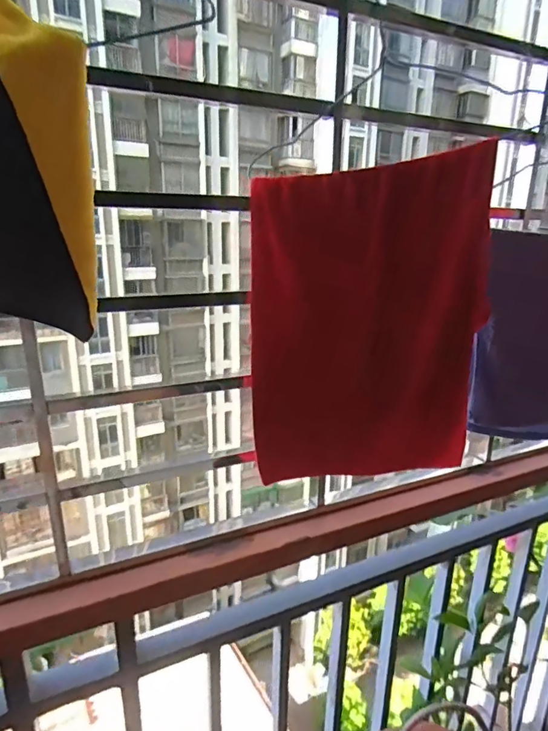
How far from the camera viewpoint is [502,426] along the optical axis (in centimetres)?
80.2

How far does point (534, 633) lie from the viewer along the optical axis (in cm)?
110.7

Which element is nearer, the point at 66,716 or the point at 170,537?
the point at 170,537

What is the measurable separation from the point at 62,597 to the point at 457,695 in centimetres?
90.4

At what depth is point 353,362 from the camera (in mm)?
617

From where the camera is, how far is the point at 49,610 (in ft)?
1.883

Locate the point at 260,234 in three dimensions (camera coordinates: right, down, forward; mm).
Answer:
(-16, -164, 571)

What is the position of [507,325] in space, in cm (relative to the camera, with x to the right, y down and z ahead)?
(41.4, -7.1, 81.0)

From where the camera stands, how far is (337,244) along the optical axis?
585mm

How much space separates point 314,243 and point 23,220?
328 millimetres

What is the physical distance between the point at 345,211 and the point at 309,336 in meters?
0.164

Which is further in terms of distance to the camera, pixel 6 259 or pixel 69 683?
pixel 69 683

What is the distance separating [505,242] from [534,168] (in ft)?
0.399

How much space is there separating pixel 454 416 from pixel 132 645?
0.550 metres

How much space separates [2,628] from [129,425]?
0.915ft

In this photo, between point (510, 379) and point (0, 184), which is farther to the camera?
point (510, 379)

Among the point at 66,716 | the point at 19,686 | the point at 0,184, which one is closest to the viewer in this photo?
the point at 0,184

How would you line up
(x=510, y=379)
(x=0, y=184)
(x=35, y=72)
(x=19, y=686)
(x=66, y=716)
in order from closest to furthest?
(x=35, y=72) → (x=0, y=184) → (x=19, y=686) → (x=510, y=379) → (x=66, y=716)

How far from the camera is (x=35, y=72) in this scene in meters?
0.351

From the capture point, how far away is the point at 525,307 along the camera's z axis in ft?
2.592

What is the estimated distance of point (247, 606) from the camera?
0.737 meters

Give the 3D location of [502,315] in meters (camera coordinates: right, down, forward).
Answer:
(0.408, -0.089, 0.813)

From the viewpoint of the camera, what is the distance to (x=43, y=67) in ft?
1.155
